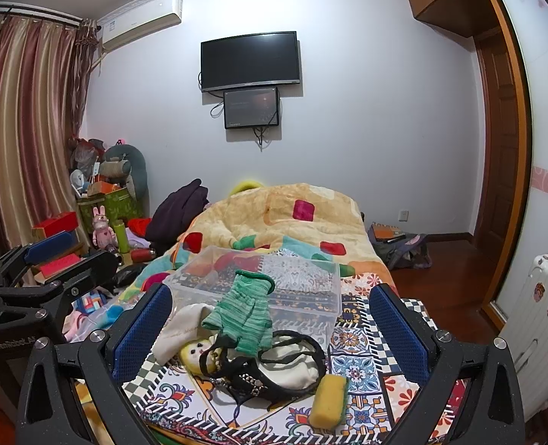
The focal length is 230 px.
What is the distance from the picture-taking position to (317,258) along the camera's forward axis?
25.48 inches

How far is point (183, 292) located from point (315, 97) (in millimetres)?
1658

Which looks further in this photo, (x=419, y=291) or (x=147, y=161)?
(x=147, y=161)

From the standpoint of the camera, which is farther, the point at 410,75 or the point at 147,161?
the point at 147,161

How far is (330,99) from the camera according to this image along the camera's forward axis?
153.5 cm

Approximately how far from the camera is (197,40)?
1415 millimetres

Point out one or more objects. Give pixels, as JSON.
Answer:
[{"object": "clear bin", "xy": [295, 277]}]

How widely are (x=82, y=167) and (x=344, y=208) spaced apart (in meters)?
2.182

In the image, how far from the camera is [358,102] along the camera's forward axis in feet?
4.985

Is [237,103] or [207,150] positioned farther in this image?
[207,150]

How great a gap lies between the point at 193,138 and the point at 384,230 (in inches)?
64.03

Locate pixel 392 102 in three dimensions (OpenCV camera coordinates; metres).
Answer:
(0.922, -0.925, 1.485)

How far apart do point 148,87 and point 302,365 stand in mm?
2188

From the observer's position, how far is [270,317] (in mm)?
264

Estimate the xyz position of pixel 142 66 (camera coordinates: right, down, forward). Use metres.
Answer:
(-1.166, -1.390, 1.498)

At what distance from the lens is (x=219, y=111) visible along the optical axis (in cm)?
162.9

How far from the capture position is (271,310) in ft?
0.943

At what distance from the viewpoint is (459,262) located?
58.41 inches
